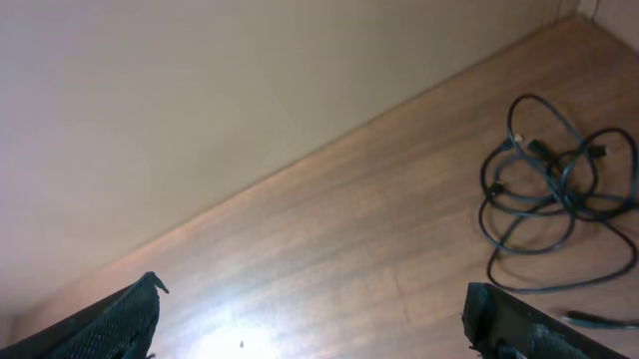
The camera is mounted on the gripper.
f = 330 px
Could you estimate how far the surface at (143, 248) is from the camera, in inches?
Roughly 32.4 inches from the viewpoint.
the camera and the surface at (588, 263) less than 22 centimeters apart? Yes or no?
no
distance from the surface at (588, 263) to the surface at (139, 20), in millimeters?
I get 659 millimeters.
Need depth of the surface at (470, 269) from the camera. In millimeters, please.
478 millimeters, roughly.
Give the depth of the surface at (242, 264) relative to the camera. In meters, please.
Around 0.666 meters.
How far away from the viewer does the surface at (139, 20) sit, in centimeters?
Approximately 40.5 centimeters.
